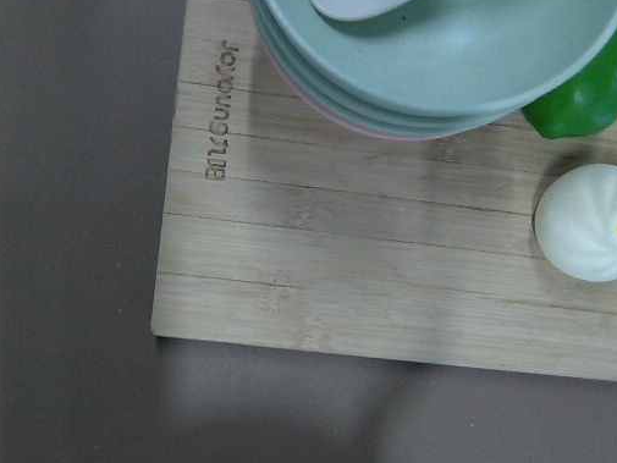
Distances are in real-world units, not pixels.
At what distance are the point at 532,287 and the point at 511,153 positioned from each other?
73mm

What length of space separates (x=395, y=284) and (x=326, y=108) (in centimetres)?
11.9

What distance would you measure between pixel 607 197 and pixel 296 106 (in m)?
0.16

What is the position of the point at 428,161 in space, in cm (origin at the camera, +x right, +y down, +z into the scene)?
(6.3, -3.7, 29.6)

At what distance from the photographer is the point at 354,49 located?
227mm

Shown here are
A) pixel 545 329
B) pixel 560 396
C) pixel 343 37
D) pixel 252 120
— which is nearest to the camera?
pixel 343 37

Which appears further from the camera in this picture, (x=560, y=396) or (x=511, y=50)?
(x=560, y=396)

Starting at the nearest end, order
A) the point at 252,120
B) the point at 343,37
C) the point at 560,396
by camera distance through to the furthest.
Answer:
the point at 343,37 < the point at 252,120 < the point at 560,396

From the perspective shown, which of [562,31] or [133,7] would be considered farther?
[133,7]

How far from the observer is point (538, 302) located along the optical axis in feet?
1.01

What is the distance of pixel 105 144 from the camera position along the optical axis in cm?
30.2

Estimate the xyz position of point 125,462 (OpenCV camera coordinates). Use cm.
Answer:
(-10.2, 12.8, 31.7)

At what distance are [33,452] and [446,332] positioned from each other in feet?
0.77

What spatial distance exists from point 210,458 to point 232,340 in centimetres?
7.5

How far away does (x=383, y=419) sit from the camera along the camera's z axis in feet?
1.06

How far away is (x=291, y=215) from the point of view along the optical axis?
29.4 centimetres

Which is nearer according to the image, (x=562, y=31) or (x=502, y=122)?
(x=562, y=31)

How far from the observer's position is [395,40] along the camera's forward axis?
232 mm

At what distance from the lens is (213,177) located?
29.0 centimetres

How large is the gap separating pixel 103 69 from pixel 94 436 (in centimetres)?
20.0

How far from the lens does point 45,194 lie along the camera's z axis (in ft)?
0.99

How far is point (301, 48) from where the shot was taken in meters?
0.18

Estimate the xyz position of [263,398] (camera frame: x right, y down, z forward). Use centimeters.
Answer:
(-2.5, 9.4, 31.8)
